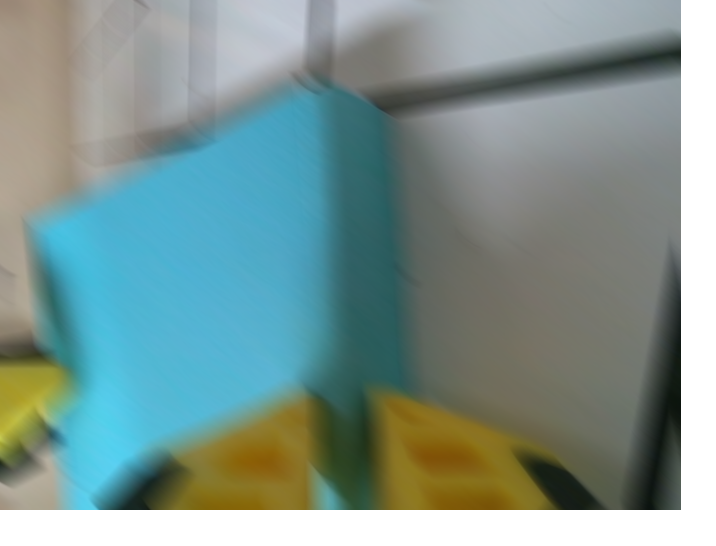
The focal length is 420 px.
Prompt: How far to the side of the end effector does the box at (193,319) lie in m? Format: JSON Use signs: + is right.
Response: {"right_m": -0.045}

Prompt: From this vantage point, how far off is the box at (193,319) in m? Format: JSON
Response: {"result_m": 0.123}

